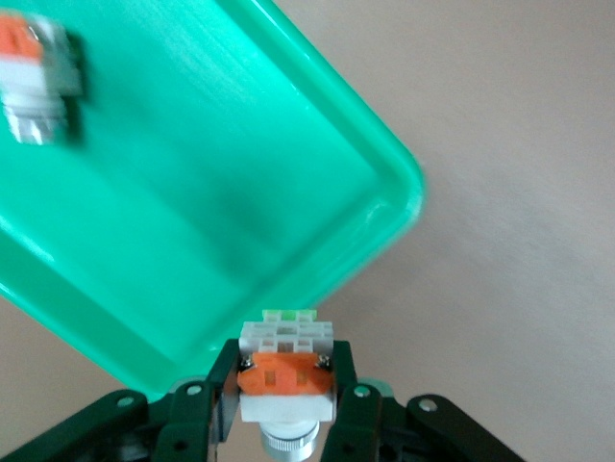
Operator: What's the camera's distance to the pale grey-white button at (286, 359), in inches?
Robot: 5.3
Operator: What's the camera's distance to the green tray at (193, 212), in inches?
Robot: 9.5
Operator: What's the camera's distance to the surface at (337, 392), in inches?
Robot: 4.9
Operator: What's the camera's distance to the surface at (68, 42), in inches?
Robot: 8.1
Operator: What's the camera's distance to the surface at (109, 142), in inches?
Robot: 8.9
